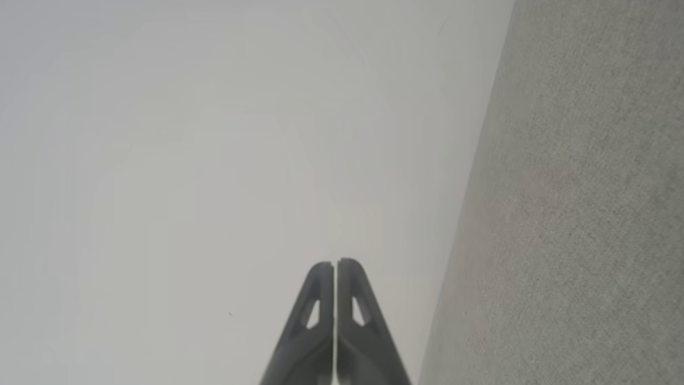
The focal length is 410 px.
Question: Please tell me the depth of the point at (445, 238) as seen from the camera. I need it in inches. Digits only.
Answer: 26.8

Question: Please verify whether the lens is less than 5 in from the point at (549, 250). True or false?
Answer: false

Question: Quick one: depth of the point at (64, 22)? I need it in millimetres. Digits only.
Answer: 466

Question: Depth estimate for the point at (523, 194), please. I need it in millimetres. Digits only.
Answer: 292

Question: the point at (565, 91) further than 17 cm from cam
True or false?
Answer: true

